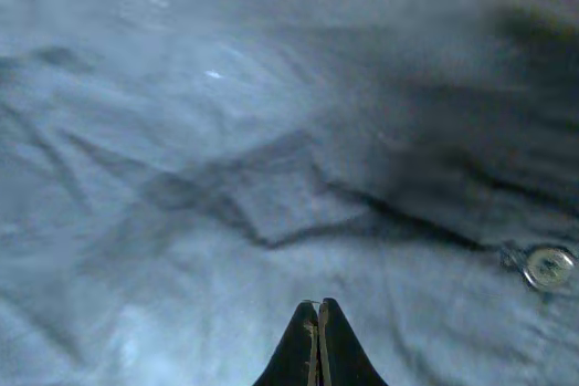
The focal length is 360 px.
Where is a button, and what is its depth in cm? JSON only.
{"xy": [550, 261], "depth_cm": 12.5}
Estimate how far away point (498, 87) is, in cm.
12.9
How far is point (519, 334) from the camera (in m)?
0.129
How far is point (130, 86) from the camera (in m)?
0.165
